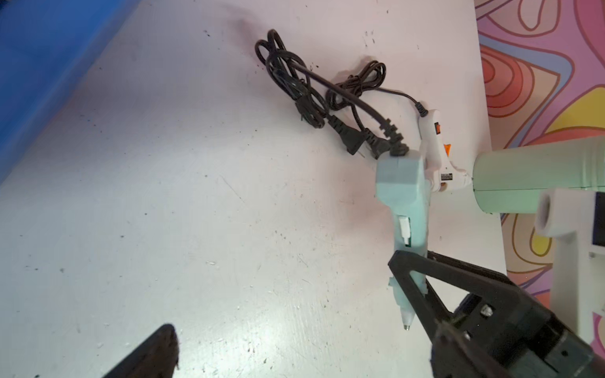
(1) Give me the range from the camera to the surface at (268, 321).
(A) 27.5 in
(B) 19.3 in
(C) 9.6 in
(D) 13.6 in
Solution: C
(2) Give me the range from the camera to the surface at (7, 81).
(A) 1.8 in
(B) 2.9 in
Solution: B
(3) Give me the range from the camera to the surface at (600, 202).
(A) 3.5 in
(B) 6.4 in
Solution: B
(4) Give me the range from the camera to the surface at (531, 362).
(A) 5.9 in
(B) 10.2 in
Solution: A
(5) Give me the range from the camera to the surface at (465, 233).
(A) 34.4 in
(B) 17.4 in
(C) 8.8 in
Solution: B
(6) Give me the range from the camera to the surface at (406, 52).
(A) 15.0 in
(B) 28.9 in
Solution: A
